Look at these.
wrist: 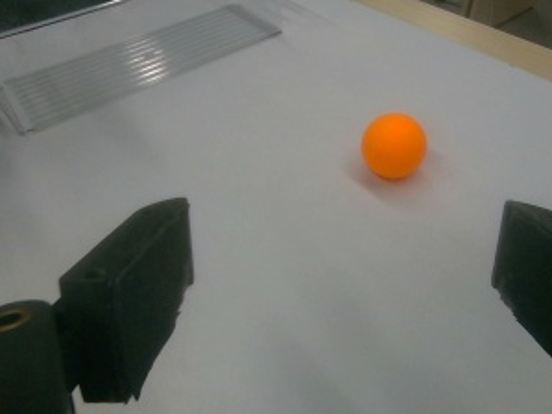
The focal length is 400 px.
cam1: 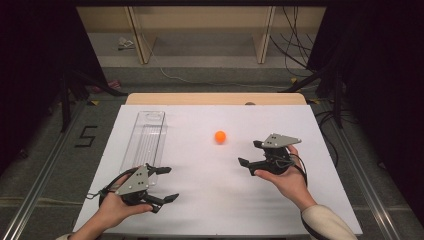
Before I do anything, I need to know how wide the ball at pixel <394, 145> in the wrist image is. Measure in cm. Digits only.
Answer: 4.0
